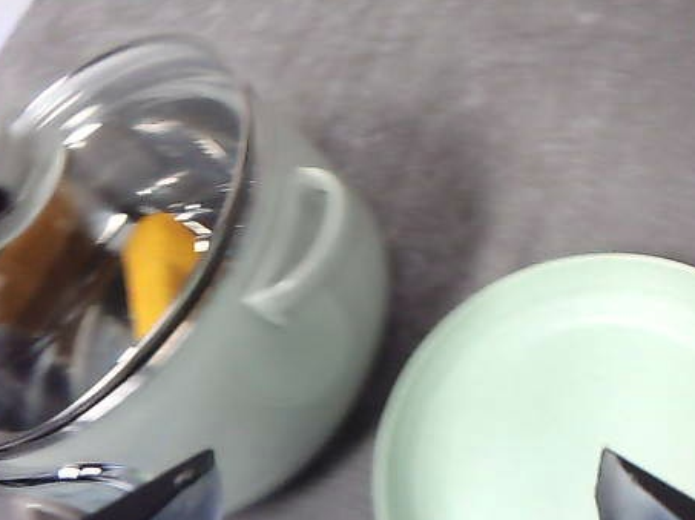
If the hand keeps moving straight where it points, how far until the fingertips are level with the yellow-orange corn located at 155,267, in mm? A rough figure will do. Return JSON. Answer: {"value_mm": 268}
